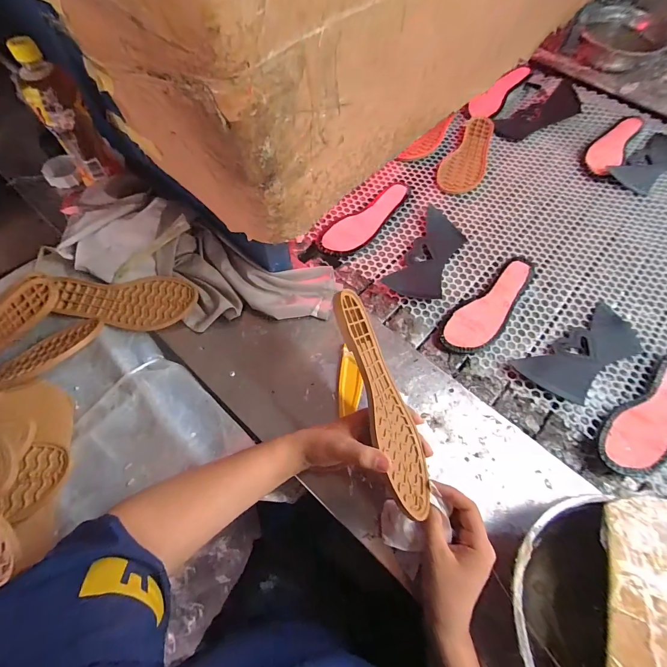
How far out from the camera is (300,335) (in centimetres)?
49.3

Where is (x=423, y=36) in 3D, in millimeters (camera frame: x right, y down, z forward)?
(104, -342, 389)

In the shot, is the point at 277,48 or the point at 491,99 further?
the point at 491,99

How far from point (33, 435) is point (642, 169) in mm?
1104

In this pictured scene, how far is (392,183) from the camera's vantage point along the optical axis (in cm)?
67.5

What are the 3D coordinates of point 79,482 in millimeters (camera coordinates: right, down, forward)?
(-308, 180, 408)

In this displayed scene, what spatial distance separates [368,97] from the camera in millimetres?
389

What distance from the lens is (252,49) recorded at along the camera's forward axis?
0.260 m

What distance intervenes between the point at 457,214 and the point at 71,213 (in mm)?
664

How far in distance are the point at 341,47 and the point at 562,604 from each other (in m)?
0.588

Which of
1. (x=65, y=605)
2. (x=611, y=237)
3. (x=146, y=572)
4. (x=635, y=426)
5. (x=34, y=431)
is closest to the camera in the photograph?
(x=65, y=605)

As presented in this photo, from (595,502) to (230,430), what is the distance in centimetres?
41.0

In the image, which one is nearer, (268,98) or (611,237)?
(268,98)

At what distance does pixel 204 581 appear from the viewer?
598 mm

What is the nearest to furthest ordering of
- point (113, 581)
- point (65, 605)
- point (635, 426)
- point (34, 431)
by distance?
point (65, 605)
point (113, 581)
point (34, 431)
point (635, 426)

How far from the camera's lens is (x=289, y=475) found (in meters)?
0.364

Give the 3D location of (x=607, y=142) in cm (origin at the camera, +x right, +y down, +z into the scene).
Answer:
(58.6, -41.0, 72.2)

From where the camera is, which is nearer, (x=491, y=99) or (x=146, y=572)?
(x=146, y=572)

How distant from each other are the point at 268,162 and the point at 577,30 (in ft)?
3.208

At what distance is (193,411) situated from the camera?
1.443 ft

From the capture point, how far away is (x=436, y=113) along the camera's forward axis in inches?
20.03

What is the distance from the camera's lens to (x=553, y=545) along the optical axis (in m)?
0.355

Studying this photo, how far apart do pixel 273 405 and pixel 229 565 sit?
391mm
